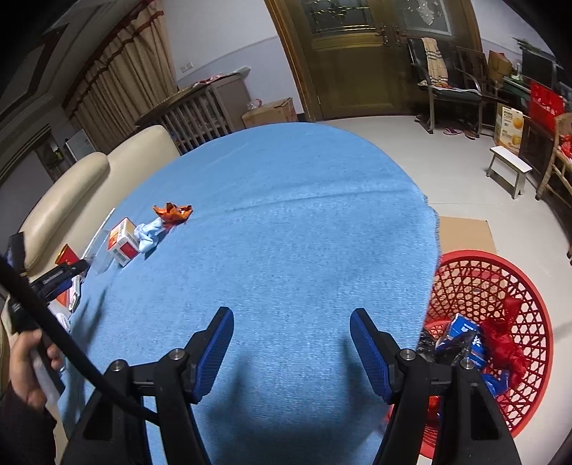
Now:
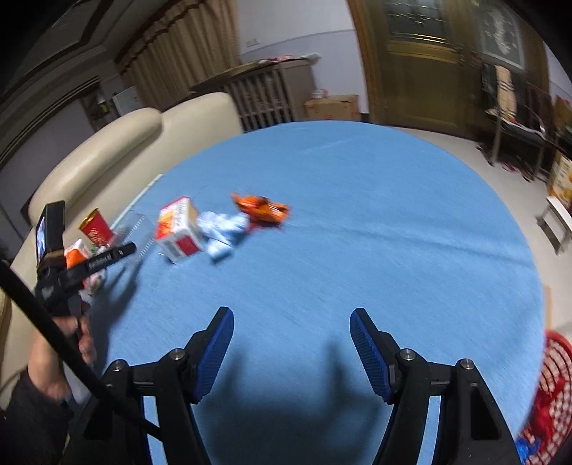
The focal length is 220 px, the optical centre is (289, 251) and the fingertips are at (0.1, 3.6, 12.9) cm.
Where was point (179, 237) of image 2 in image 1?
[121, 244]
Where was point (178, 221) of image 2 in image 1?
[120, 234]
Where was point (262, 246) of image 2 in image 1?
[173, 237]
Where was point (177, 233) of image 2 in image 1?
[119, 241]
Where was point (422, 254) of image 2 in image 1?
[278, 211]
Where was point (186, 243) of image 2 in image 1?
[127, 248]
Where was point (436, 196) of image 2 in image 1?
[305, 166]
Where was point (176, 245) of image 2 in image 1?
[121, 251]
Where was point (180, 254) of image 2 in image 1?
[125, 258]
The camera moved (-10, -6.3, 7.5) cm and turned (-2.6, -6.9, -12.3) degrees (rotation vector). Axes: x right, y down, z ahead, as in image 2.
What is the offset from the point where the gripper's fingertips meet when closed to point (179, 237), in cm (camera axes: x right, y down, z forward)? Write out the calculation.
Same point in image 1: (121, 244)
Lens distortion: too large to triangulate
Depth ≈ 24.2 cm
Right of the camera ≈ -13.3 cm
Down from the camera ≈ -1.7 cm
From the fingertips = (right, down, depth) - fingertips = (-13.3, -1.7, 24.2) - (0.1, 3.6, 12.9) = (-13.4, -5.3, 11.3) cm
Is that point where the fingertips would close? no
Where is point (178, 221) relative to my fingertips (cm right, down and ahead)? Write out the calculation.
Same point in image 1: (120, 234)
Lens distortion: too large to triangulate
Depth ≈ 24.7 cm
Right of the camera ≈ -13.7 cm
Down from the camera ≈ -3.7 cm
From the fingertips = (right, down, depth) - fingertips = (-13.7, -3.7, 24.7) - (0.1, 3.6, 12.9) = (-13.8, -7.3, 11.8) cm
Is that point where the fingertips would close? no
